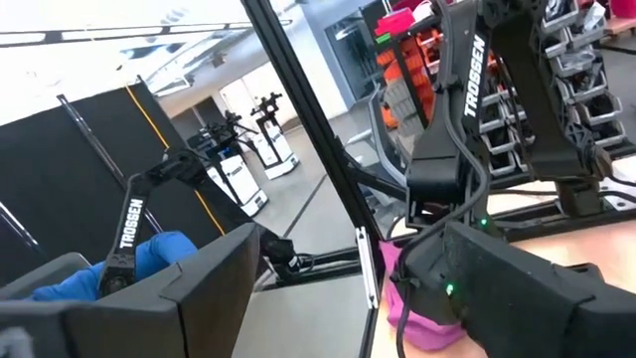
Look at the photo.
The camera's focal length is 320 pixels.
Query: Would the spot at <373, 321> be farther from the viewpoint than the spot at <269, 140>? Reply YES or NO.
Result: NO.
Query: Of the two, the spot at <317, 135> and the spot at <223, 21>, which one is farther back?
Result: The spot at <223, 21>.
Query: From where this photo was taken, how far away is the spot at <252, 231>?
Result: Roughly 0.10 m.
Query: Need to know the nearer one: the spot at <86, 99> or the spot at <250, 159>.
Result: The spot at <86, 99>.
